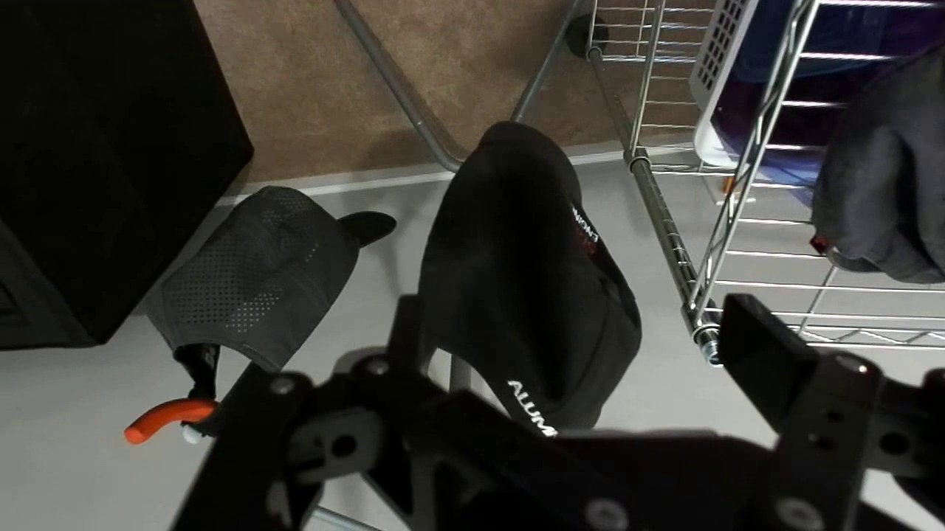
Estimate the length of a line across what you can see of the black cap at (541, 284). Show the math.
Physical span ≈ 14.2 cm
Opposite edges: (435, 221), (639, 342)
Span in pixels = sqrt((639 - 435)^2 + (342 - 221)^2) = 237 px
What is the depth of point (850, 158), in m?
0.331
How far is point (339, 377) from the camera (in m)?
0.119
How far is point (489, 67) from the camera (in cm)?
128.9
